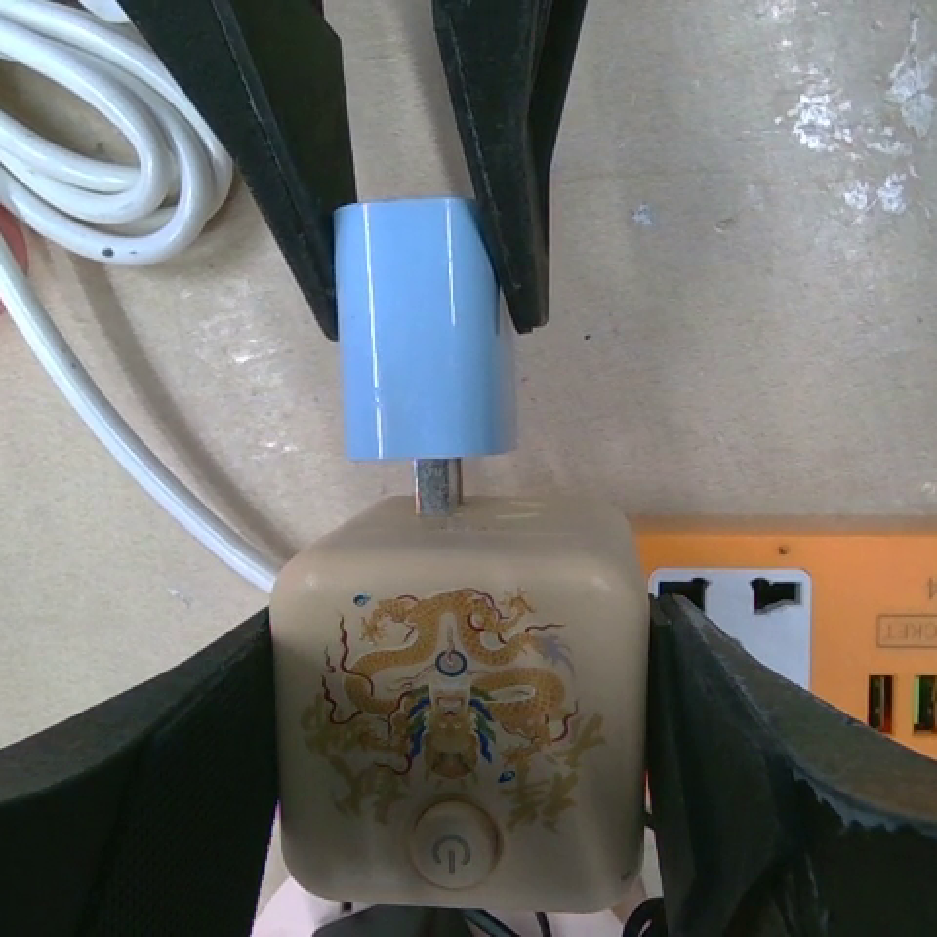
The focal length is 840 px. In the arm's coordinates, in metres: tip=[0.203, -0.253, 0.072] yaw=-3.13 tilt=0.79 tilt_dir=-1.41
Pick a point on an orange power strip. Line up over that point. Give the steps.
Orange power strip: at (932, 619)
Where the gripper would land: (483, 613)
Gap right in the image ≈ 0.088 m
Gap up in the image ≈ -0.007 m
Image right, in the arm's axes = (cos(yaw), sin(yaw)) = (cos(-3.13), sin(-3.13)) = (-1.000, -0.012)
Image up, in the arm's axes = (-sin(yaw), cos(yaw)) = (0.012, -1.000)
Move = gap right * image right + gap up * image up = 0.088 * (-1.000, -0.012) + (-0.007) * (0.012, -1.000) = (-0.088, 0.006) m
Target = tip + move = (0.203, -0.253) + (-0.088, 0.006) = (0.115, -0.247) m
Distance to move = sqrt((-0.088)^2 + 0.006^2) = 0.088 m
Already lined up (within 0.02 m)? 0.088 >= 0.02, so no
